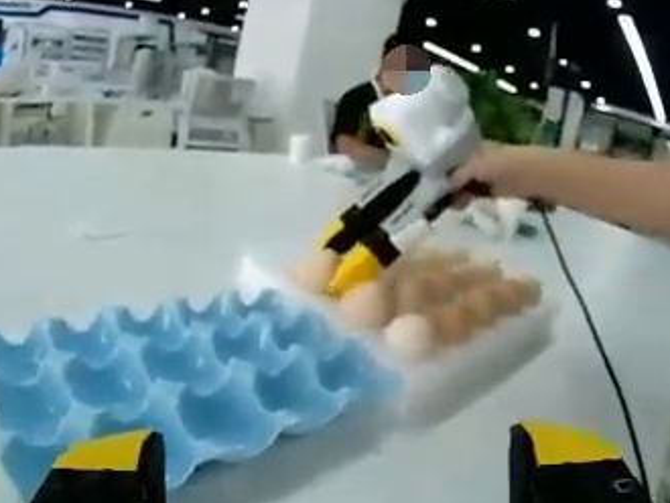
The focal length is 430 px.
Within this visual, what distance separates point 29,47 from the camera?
4805 millimetres

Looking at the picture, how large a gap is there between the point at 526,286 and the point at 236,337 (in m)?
0.319

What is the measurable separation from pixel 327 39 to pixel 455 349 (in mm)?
3472

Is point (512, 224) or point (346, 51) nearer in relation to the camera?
point (512, 224)

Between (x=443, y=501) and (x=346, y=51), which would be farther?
(x=346, y=51)

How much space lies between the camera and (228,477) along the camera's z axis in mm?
204

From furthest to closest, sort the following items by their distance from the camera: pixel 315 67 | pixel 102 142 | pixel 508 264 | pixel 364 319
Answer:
pixel 315 67, pixel 102 142, pixel 508 264, pixel 364 319

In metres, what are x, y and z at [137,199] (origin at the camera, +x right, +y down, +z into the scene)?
(-0.309, -0.079, 0.621)

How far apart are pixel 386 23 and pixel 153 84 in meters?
2.167

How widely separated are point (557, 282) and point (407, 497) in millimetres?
547

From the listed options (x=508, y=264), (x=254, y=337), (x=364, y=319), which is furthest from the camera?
(x=508, y=264)

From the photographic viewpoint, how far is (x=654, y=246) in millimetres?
1323

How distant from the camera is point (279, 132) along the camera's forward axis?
3367 millimetres

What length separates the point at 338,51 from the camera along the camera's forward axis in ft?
11.064

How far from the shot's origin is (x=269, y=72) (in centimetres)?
345.3

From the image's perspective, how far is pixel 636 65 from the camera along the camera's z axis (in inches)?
160.75

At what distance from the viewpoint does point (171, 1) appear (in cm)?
547.8

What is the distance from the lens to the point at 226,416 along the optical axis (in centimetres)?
21.9

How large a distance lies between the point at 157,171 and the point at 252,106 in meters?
3.014

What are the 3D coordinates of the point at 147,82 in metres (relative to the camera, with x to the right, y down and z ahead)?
(-1.532, -1.369, 3.082)

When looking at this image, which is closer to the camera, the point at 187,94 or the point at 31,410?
the point at 31,410

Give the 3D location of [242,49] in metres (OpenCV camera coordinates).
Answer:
(-0.879, -1.917, 3.722)

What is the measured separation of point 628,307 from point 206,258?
659 millimetres
